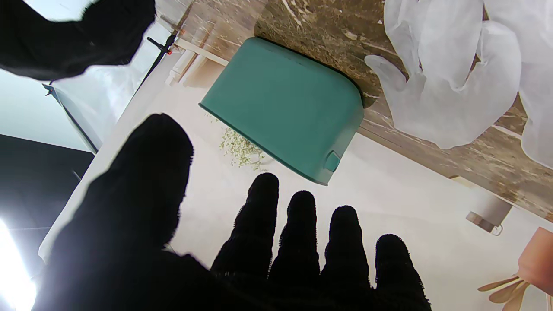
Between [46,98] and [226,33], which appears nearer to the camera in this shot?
[226,33]

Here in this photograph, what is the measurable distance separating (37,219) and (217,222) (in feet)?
9.55

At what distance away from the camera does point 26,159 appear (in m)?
2.43

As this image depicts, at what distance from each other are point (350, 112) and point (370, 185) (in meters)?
0.30

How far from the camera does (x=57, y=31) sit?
0.14 meters

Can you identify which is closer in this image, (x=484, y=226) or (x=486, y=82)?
(x=486, y=82)

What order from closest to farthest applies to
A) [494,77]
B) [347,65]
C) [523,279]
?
[494,77]
[347,65]
[523,279]

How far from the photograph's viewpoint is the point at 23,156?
7.882 ft

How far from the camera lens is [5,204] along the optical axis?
215.3 cm

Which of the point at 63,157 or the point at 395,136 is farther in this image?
the point at 63,157

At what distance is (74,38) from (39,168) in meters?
3.46

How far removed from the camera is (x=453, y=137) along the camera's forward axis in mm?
229

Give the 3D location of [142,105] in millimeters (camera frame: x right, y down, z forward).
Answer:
(-615, -243, 1051)

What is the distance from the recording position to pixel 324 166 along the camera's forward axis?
0.35 metres

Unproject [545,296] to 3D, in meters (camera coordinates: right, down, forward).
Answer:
(0.475, 0.245, 0.408)

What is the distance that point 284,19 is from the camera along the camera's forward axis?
282mm

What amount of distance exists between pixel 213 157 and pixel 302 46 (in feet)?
1.87

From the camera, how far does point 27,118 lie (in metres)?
2.26

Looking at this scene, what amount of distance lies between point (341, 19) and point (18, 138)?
3513 millimetres

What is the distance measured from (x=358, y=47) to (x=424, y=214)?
437 mm

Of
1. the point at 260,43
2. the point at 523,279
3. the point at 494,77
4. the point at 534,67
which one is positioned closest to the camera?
the point at 534,67

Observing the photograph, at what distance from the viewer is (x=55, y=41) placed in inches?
5.71

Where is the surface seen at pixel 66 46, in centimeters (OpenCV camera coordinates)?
(-13.7, -7.2, 14.9)
